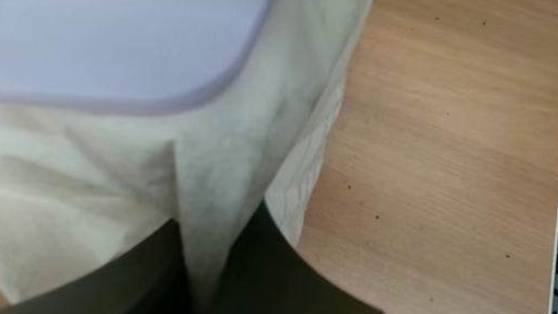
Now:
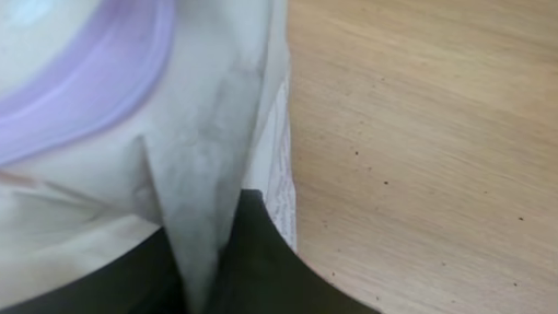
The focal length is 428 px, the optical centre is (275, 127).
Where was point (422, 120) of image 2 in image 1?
[414, 156]
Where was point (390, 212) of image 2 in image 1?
[380, 247]
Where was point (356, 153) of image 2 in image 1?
[348, 187]
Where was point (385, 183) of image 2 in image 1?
[376, 217]
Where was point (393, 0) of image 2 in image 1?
[387, 37]
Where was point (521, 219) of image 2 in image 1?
[507, 256]
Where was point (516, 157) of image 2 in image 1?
[504, 194]
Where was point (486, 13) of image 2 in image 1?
[476, 53]
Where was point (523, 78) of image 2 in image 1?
[511, 117]
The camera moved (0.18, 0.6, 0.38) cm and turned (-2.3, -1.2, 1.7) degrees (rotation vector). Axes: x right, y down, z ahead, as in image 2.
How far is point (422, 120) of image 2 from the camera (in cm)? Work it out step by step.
In image 1: (414, 156)
Lens distortion: small
Corrected for the turn = (414, 156) rotated by (2.3, 1.2, -1.7) degrees = (424, 135)
Disparity in y = 135 - 120 = 15 px
Pixels from centre = 135 - 127 = 8 px
Depth = (focal length * move down - pixels from centre * move ahead) / disparity = (428 * 0.6 - 8 * 0.38) / 15 = (256.8 - 3.04) / 15 = 253.76 / 15 = 16.9 cm
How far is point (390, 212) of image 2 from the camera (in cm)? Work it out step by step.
In image 1: (380, 247)
Lens distortion: small
Corrected for the turn = (380, 247) rotated by (2.3, 1.2, -1.7) degrees = (392, 226)
Disparity in y = 226 - 212 = 14 px
Pixels from centre = 226 - 127 = 99 px
Depth = (focal length * move down - pixels from centre * move ahead) / disparity = (428 * 0.6 - 99 * 0.38) / 14 = (256.8 - 37.62) / 14 = 219.18 / 14 = 15.7 cm
